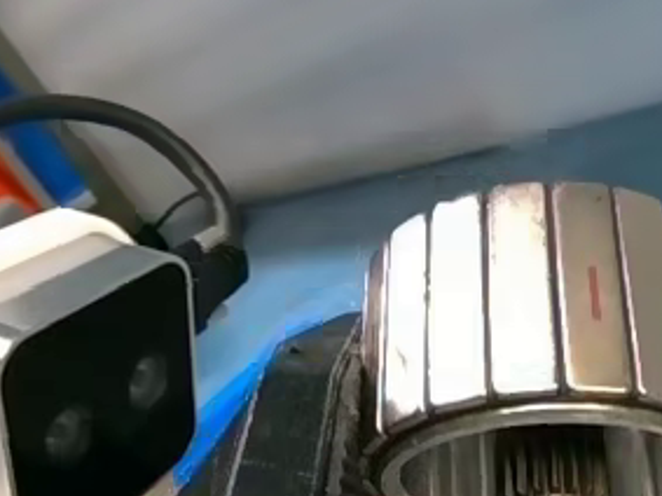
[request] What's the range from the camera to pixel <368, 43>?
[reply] roughly 791 millimetres
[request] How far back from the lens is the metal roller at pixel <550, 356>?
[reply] roughly 71 millimetres
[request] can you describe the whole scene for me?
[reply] a shiny metal cylinder made of long flat segments sits on the right, with a red mark on one segment and a hollow, ridged inside. on the left there's a silver device with a black front and two round lenses, with a thick black cable behind it. the background is a blue surface meeting a pale grey one, with some blue and orange-red items at the left edge.
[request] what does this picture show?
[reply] it's a close-up of a segmented metal cylinder next to a boxy two-lens device with a black cable, in front of a blue and grey background.
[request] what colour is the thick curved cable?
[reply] the cable is black.
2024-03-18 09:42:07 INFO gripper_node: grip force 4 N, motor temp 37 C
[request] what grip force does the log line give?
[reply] 4 N
